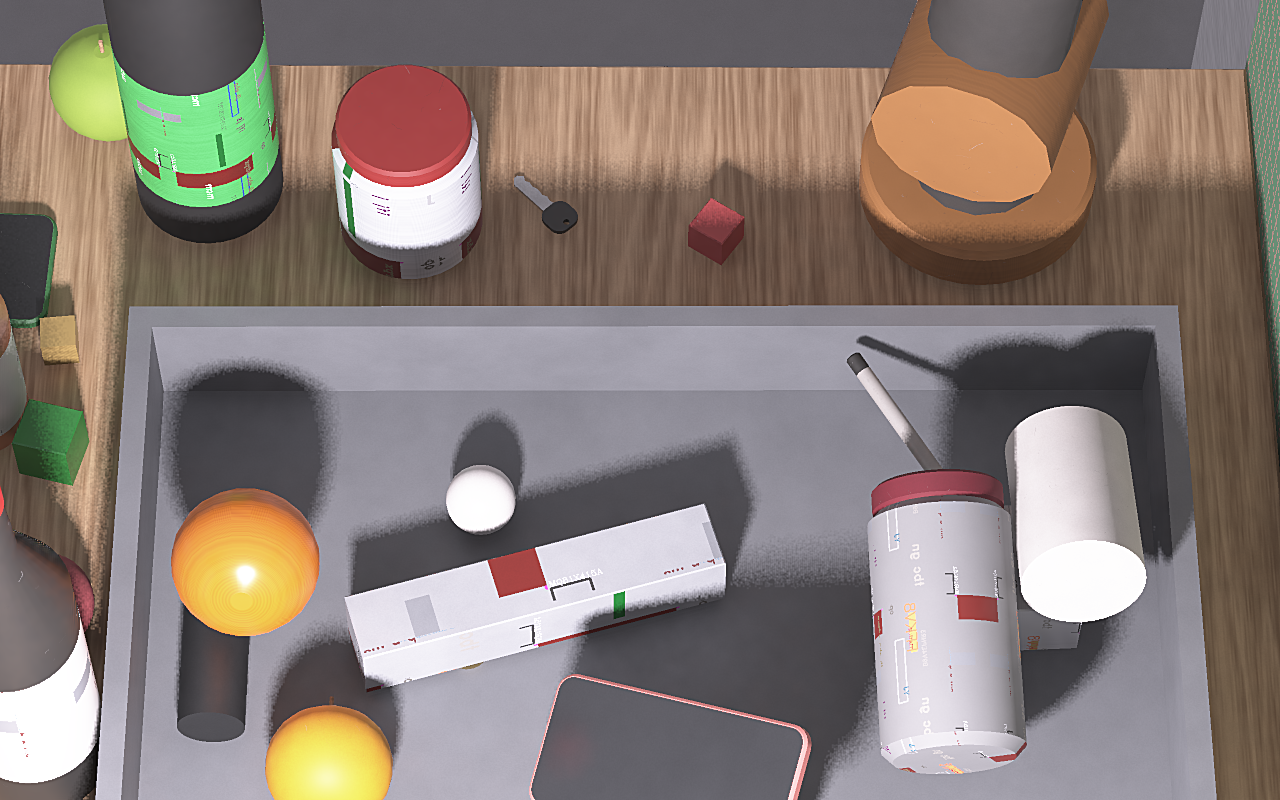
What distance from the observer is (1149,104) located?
2.581 metres

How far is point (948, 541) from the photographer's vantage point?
228.1cm

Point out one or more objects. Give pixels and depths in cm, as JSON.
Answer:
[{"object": "mug", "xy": [1074, 514], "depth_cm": 228.5}, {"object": "block", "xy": [716, 231], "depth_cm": 250.5}]

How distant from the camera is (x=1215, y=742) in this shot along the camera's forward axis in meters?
2.362

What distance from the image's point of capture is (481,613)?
234.8cm

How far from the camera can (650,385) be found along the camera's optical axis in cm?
246.9

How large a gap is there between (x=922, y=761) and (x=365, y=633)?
1.041 ft

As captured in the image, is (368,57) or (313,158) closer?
(313,158)

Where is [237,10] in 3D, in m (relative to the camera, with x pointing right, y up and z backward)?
(-0.224, 0.217, -2.352)

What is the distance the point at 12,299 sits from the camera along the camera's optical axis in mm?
2499

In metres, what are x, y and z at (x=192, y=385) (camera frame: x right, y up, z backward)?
(-0.261, 0.008, -2.468)

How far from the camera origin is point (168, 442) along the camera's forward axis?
8.056 ft

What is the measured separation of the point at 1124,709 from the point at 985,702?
0.144 m

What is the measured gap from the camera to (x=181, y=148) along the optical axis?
2.441 m

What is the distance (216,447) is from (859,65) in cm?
67.3

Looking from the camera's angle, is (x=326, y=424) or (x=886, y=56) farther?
(x=886, y=56)

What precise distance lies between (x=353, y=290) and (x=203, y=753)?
31.4cm
